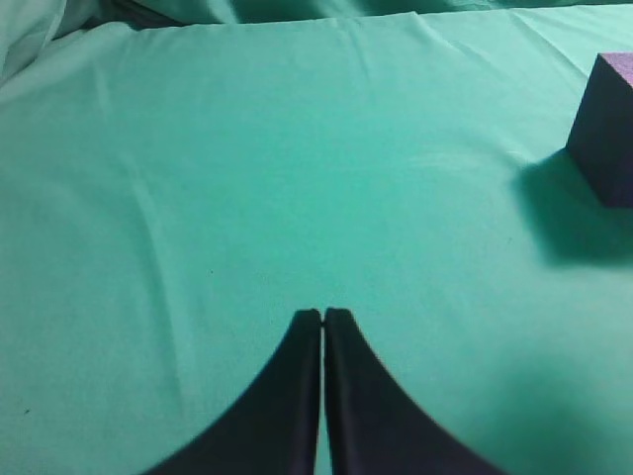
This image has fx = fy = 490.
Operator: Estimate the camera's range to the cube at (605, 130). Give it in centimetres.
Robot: 33.2
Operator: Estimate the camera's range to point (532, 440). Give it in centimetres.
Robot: 22.1
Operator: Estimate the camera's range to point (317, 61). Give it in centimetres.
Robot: 53.4
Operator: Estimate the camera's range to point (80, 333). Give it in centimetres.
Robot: 28.4
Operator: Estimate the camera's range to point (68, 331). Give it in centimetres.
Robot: 28.6
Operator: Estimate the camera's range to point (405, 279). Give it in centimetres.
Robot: 29.5
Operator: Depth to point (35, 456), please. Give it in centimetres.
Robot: 23.3
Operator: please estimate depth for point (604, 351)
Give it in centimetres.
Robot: 25.3
